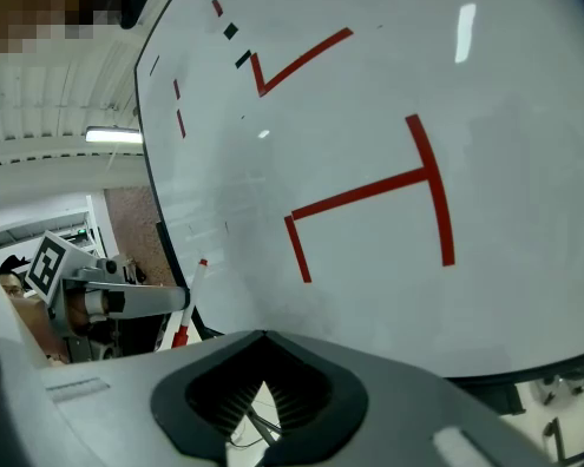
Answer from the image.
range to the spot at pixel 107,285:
11 centimeters
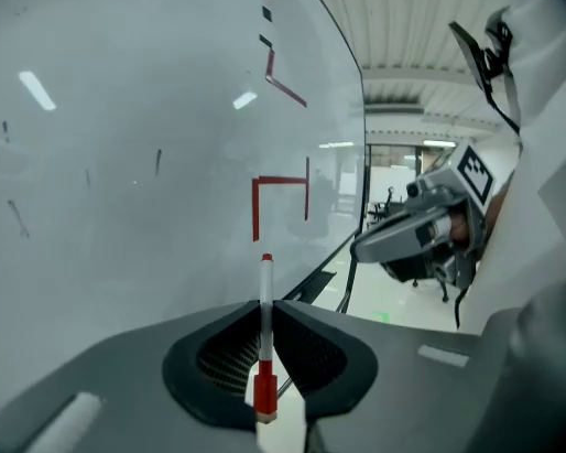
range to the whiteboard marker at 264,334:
10 centimeters
